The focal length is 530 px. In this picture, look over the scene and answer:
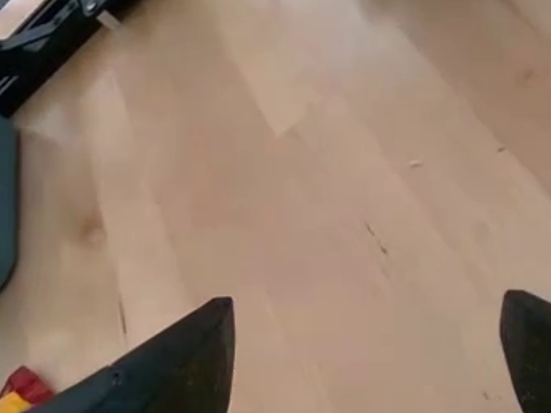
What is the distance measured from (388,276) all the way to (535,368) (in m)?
0.16

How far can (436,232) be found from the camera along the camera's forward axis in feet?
0.80

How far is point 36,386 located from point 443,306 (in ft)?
0.86

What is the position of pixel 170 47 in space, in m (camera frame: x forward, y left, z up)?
(0.426, 0.081, 0.124)

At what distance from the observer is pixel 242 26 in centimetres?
38.6

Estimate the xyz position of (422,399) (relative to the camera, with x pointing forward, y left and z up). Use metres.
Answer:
(0.219, -0.064, -0.084)

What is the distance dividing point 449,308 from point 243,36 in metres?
0.25

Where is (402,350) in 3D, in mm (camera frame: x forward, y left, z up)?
(232, -58, -66)

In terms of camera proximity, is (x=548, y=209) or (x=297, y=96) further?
(x=297, y=96)

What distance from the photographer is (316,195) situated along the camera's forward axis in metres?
0.29

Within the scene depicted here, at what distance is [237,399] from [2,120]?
1.169 ft

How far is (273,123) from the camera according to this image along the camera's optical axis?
33.2 cm

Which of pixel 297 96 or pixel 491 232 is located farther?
pixel 297 96

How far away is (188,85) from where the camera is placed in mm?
395

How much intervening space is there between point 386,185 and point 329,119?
61 millimetres

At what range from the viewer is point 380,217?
264mm

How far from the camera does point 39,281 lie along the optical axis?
0.40m

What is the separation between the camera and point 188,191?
1.152 feet

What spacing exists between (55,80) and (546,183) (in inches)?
17.52

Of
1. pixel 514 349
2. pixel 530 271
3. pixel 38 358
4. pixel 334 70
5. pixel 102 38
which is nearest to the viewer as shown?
pixel 514 349

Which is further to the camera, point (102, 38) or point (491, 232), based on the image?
point (102, 38)

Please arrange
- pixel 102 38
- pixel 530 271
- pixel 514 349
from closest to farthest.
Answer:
1. pixel 514 349
2. pixel 530 271
3. pixel 102 38

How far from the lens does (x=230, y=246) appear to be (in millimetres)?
313
